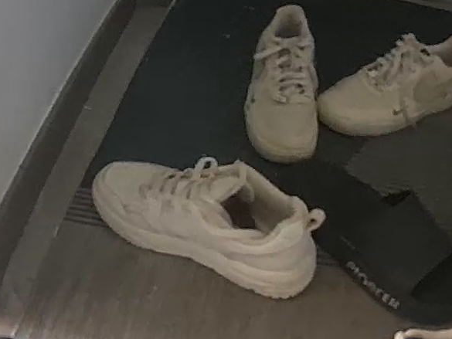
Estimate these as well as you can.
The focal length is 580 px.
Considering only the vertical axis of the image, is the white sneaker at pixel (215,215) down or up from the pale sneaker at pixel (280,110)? Down.
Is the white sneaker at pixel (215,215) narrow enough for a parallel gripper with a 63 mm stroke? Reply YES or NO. NO.
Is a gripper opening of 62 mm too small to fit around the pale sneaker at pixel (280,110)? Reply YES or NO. YES.
